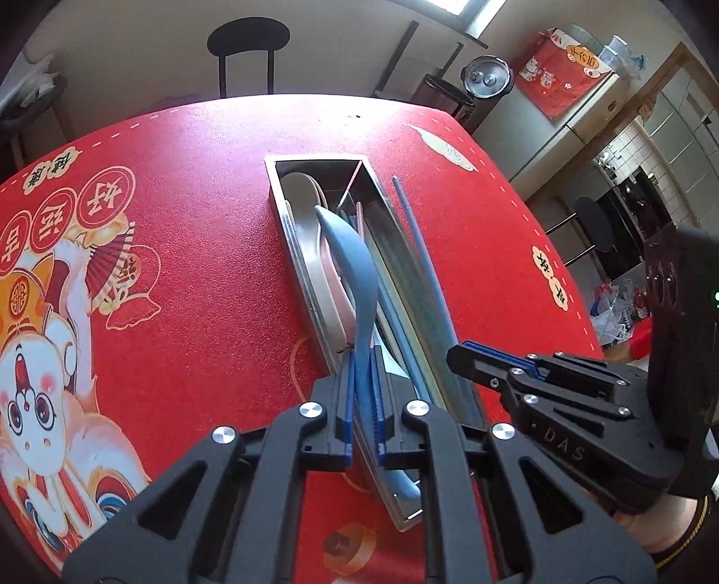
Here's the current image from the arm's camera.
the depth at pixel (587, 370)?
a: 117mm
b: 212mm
a: 117mm

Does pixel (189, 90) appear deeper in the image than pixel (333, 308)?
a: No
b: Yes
b: Yes

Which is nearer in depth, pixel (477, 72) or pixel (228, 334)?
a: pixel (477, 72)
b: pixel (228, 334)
b: pixel (228, 334)

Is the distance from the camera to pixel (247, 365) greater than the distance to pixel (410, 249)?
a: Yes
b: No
b: No

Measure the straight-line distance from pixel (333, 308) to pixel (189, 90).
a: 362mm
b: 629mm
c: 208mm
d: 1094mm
d: 1094mm

